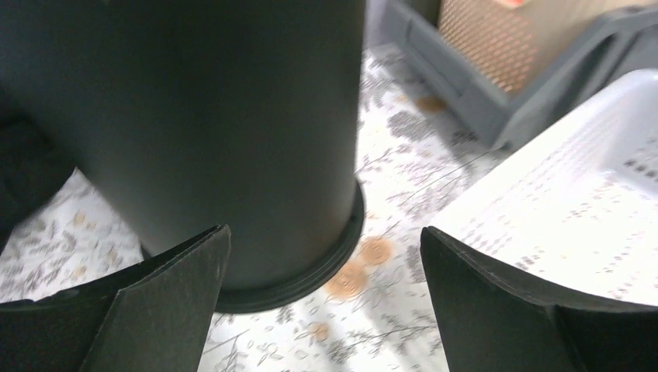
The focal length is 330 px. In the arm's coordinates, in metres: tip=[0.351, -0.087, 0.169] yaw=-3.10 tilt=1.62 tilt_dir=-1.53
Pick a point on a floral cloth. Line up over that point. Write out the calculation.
Floral cloth: at (359, 327)
Going straight down, the gripper lands at: (333, 345)
Gap right in the picture ≈ 0.022 m
Gap up in the picture ≈ 0.014 m
Picture right, in the arm's axes = (cos(yaw), sin(yaw)) = (cos(-3.10), sin(-3.10)) = (-0.999, -0.042)
Picture up, in the arm's axes = (-sin(yaw), cos(yaw)) = (0.042, -0.999)
Move = gap right × picture right + gap up × picture up = 0.022 × (-0.999, -0.042) + 0.014 × (0.042, -0.999) = (-0.021, -0.015) m
Target = tip + move = (0.351, -0.087) + (-0.021, -0.015) = (0.330, -0.102) m
Distance to move = √((-0.021)² + (-0.015)²) = 0.026 m
Lined up before the move (within 0.02 m)? 0.026 ≥ 0.02, so no
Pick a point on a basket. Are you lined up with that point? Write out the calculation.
Basket: at (555, 213)
Going straight down, the gripper lands at: (333, 345)
Gap right in the picture ≈ 0.231 m
Gap up in the picture ≈ 0.125 m
Picture right, in the arm's axes = (cos(yaw), sin(yaw)) = (cos(-3.10), sin(-3.10)) = (-0.999, -0.042)
Picture up, in the arm's axes = (-sin(yaw), cos(yaw)) = (0.042, -0.999)
Move = gap right × picture right + gap up × picture up = 0.231 × (-0.999, -0.042) + 0.125 × (0.042, -0.999) = (-0.226, -0.135) m
Target = tip + move = (0.351, -0.087) + (-0.226, -0.135) = (0.125, -0.222) m
Distance to move = √((-0.226)² + (-0.135)²) = 0.263 m
Lined up (within 0.02 m)? 0.263 ≥ 0.02, so no
